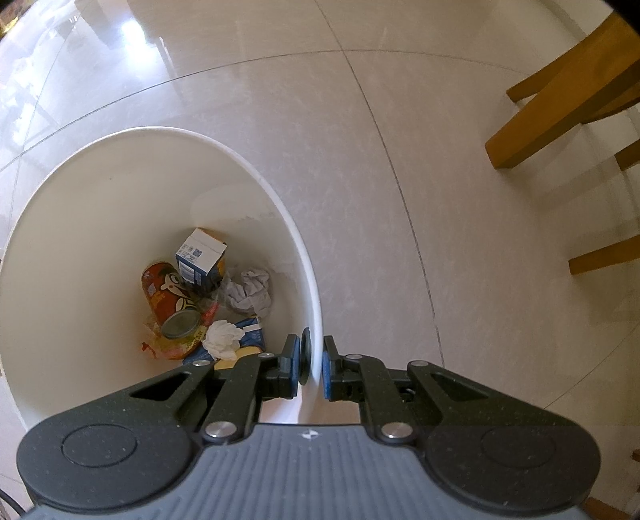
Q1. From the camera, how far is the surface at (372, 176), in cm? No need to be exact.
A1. 42 cm.

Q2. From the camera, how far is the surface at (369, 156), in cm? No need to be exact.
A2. 42 cm.

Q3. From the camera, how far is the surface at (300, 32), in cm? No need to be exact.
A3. 45 cm.

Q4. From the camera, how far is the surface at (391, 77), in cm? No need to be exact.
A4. 44 cm.

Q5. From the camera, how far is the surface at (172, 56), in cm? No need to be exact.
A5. 43 cm.

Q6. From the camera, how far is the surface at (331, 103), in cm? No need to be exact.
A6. 43 cm.

